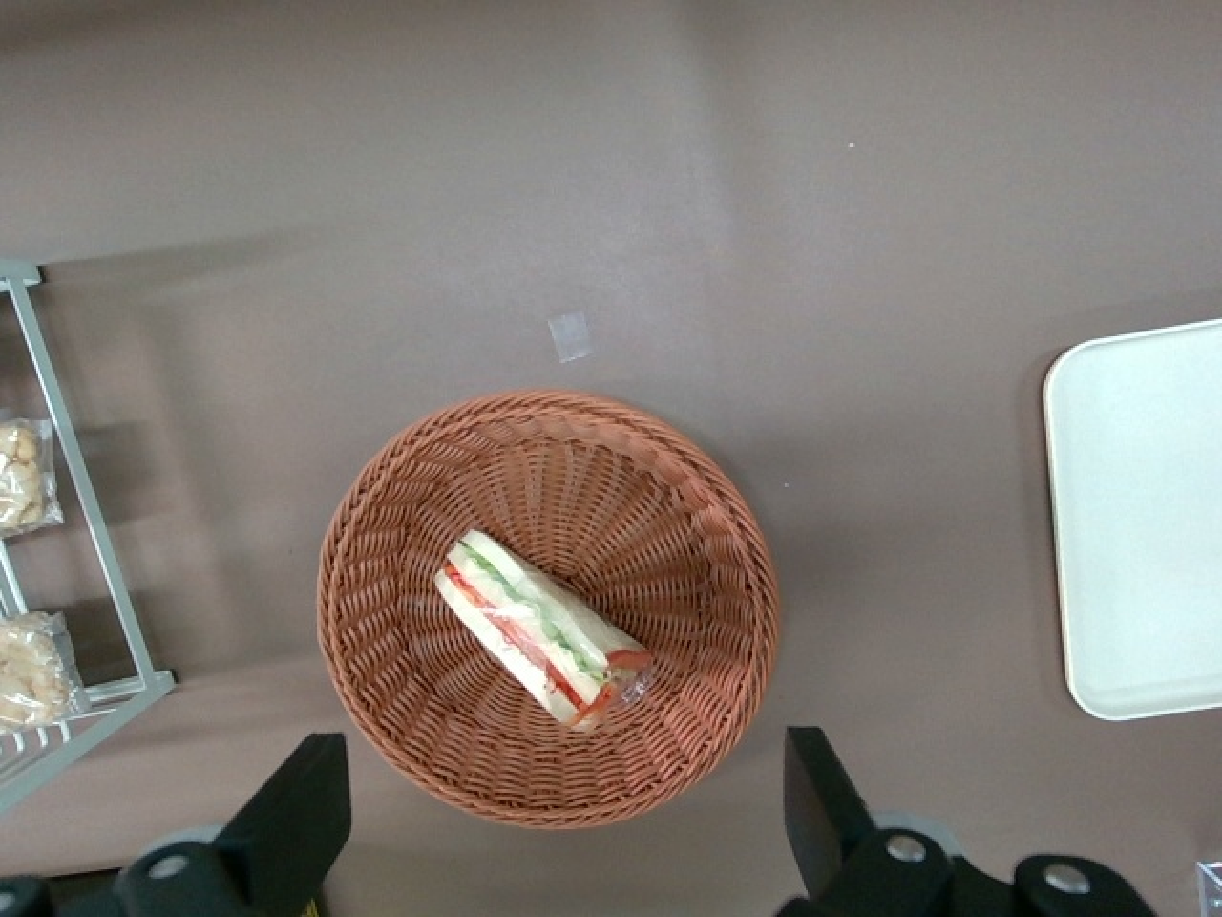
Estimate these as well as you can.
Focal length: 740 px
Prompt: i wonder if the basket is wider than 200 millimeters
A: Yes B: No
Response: A

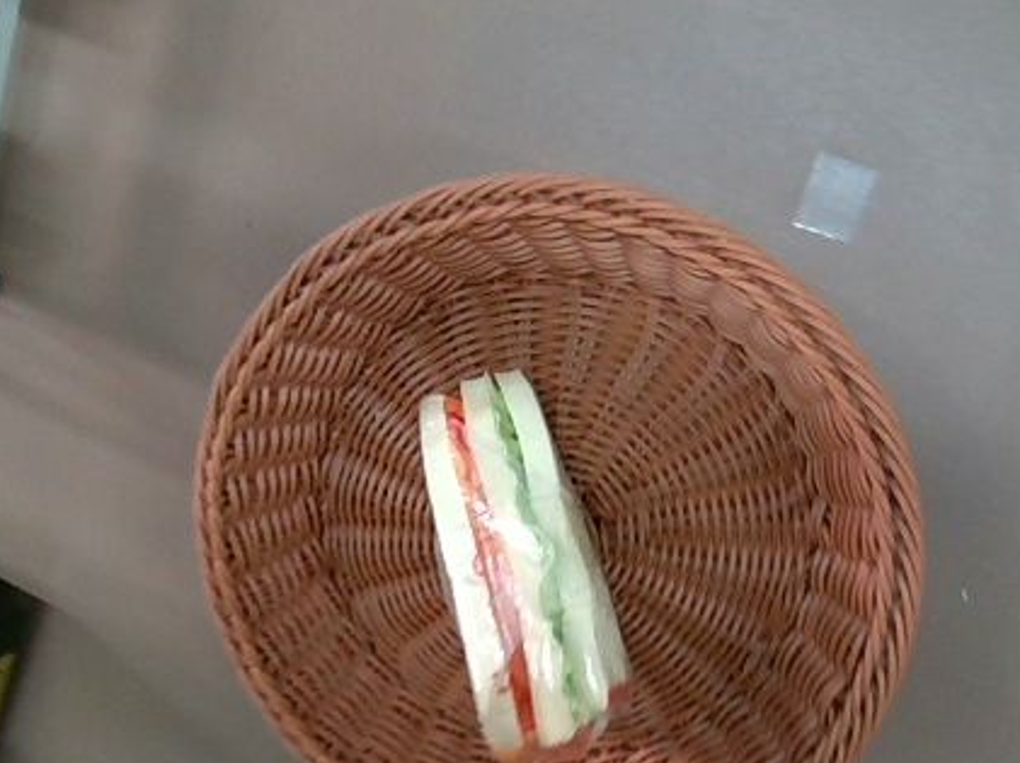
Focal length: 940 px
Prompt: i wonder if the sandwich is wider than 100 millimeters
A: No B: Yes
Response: A

